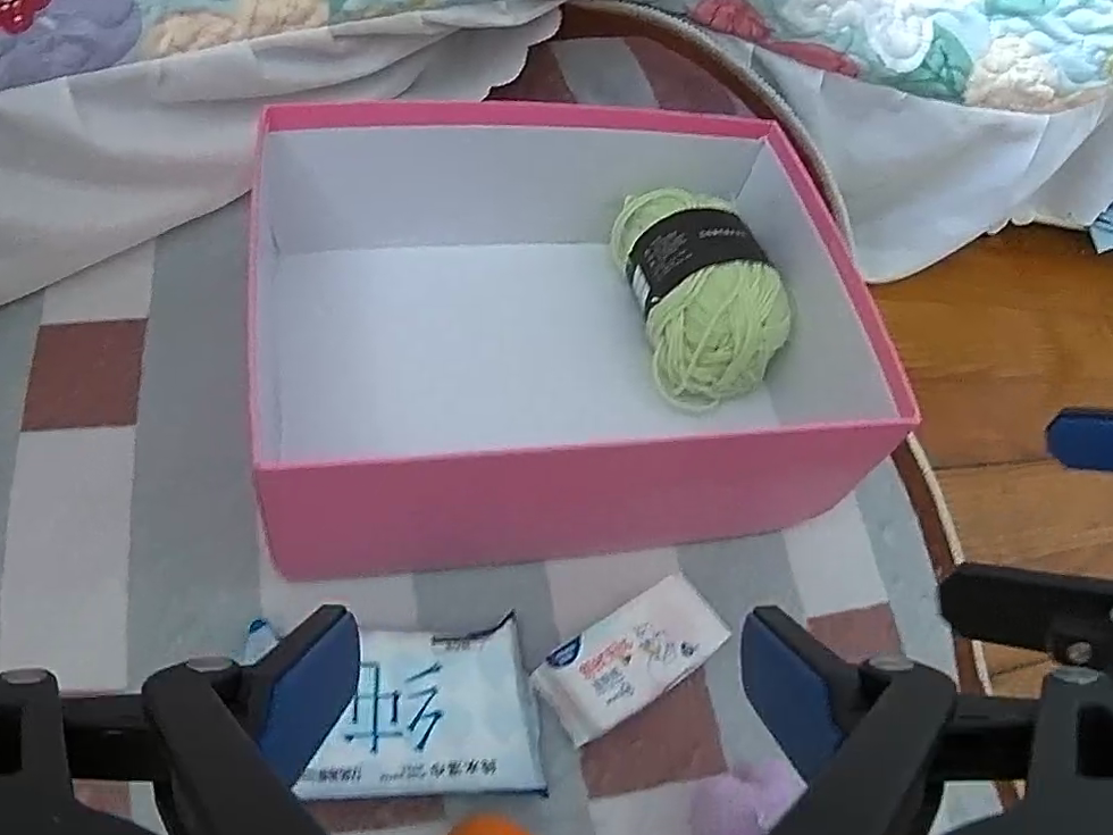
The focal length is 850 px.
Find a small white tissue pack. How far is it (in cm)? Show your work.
Location: (632, 659)
Endpoints: (604, 617), (659, 698)
Size in the image = sqrt((659 - 604)**2 + (698 - 617)**2) = 98 px
Actual size ~ 4.4 cm
Depth = focal length * actual size / size in the image = 850 * 4.4 / 98 = 38.2 cm
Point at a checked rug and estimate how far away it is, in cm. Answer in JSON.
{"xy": [78, 518], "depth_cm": 36.5}
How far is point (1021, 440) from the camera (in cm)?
52.5
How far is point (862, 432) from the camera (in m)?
0.35
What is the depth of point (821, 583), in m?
0.43
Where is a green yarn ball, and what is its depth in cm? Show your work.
Location: (700, 297)
Endpoints: (671, 188), (741, 397)
Size in the image = sqrt((741 - 671)**2 + (397 - 188)**2) = 220 px
Actual size ~ 12.2 cm
Depth = focal length * actual size / size in the image = 850 * 12.2 / 220 = 47.1 cm
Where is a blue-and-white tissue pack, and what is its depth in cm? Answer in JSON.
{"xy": [419, 711], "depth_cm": 33.7}
